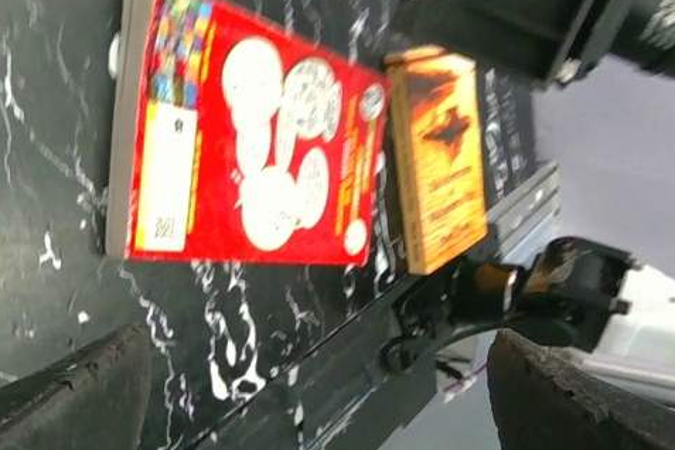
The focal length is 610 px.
<question>Against the orange book near column 430, row 72, is the red book near column 246, row 129 farther from or nearer to the camera? Reply farther or closer.</question>
<answer>closer</answer>
<question>In the robot's view, is the red book near column 246, row 129 wider than 20 centimetres?</question>
<answer>no</answer>
<question>which way does the orange book near column 430, row 72 need to move to get to the red book near column 246, row 129? left or right?</question>
<answer>left</answer>
